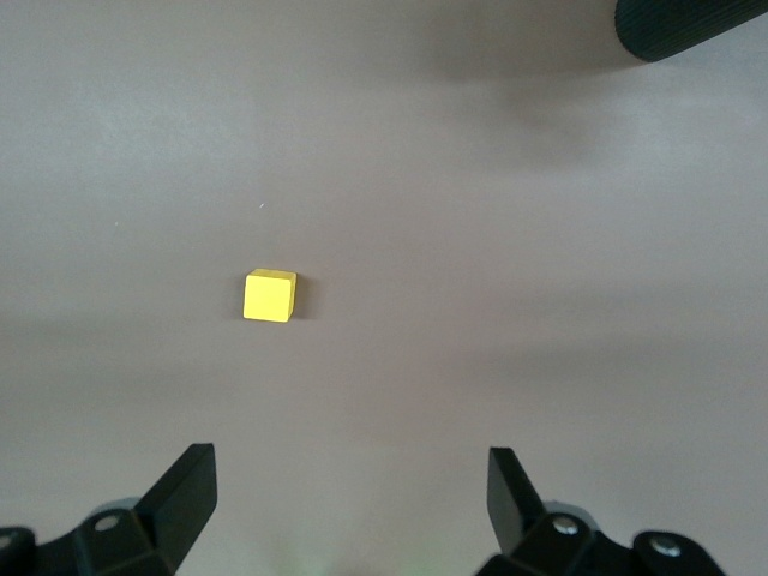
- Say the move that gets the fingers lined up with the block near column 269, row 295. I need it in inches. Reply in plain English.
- 4.6 inches to the left and 0.5 inches up, then it's aligned.
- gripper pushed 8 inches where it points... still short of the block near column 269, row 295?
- yes
